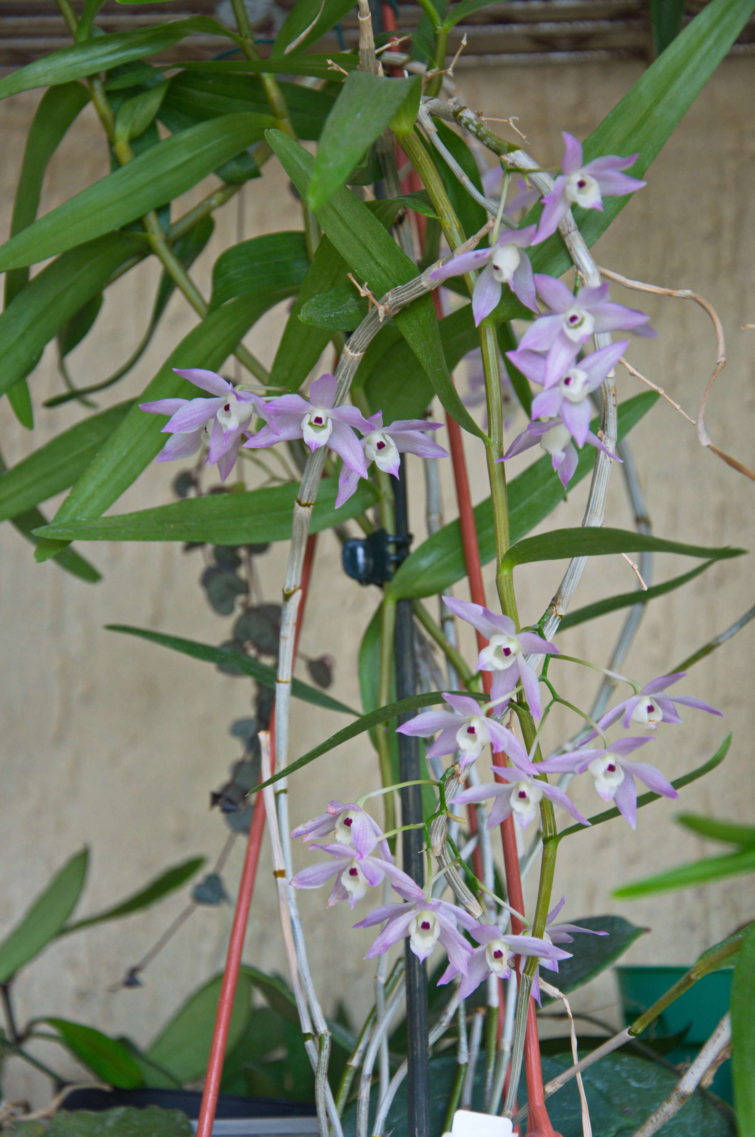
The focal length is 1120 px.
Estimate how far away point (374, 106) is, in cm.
29.7
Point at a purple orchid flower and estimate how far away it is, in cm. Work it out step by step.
Pixel: (614, 773)
Opposite edges: (547, 759), (678, 794)
Apparent size = √((678 − 547)² + (794 − 759)²) = 136 px
True size ≈ 3.7 cm
Depth = focal length × true size / apparent size = 1120 × 3.7 / 136 = 30.5 cm
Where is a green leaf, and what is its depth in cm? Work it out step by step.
Pixel: (218, 517)
Opposite edges: (38, 534), (375, 500)
Apparent size = √((375 − 38)² + (534 − 500)²) = 339 px
True size ≈ 12.2 cm
Depth = focal length × true size / apparent size = 1120 × 12.2 / 339 = 40.3 cm
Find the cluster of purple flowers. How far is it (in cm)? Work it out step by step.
Pixel: (288, 427)
Opposite edges: (140, 406), (447, 451)
Apparent size = √((447 − 140)² + (451 − 406)²) = 310 px
True size ≈ 9.2 cm
Depth = focal length × true size / apparent size = 1120 × 9.2 / 310 = 33.2 cm
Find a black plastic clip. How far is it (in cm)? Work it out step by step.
Pixel: (373, 556)
Opposite edges: (343, 567), (411, 542)
Apparent size = √((411 − 343)² + (567 − 542)²) = 72 px
True size ≈ 2.7 cm
Depth = focal length × true size / apparent size = 1120 × 2.7 / 72 = 42.0 cm
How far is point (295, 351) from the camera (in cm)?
41.8
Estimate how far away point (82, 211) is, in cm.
39.8
